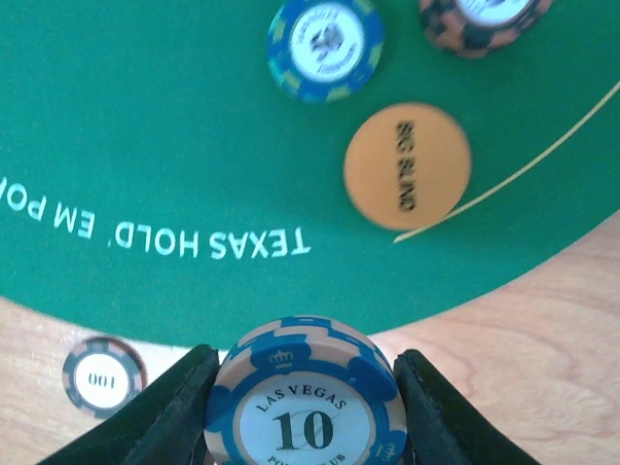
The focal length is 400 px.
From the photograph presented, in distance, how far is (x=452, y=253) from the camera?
0.549 feet

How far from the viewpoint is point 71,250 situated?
0.180 meters

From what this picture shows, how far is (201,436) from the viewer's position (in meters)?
0.082

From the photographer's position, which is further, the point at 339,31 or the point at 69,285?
the point at 69,285

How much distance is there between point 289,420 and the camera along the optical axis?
79mm

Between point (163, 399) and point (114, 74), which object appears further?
point (114, 74)

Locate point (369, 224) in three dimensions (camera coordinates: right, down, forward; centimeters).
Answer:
(2.5, -0.3, 16.8)

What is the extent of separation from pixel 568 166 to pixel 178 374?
16.1cm

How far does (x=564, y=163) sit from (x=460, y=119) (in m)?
0.045

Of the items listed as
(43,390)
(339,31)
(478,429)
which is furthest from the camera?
(43,390)

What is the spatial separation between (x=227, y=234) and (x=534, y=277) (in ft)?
0.427

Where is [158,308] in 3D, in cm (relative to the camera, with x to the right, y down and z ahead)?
(-6.8, 3.4, 18.1)

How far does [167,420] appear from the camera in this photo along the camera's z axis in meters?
0.063

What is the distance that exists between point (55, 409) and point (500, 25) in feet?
0.842

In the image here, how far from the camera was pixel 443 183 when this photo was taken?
15.9 centimetres

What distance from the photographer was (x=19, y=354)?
19.2cm

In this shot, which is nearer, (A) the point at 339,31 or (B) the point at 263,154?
(A) the point at 339,31

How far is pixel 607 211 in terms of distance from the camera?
0.161 m

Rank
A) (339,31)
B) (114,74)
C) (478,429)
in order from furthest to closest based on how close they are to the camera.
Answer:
(114,74) → (339,31) → (478,429)

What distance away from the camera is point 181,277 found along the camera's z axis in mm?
178

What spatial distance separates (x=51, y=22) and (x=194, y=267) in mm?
120

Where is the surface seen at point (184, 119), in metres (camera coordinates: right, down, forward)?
(-0.053, -0.047, 0.167)

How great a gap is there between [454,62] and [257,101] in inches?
3.13
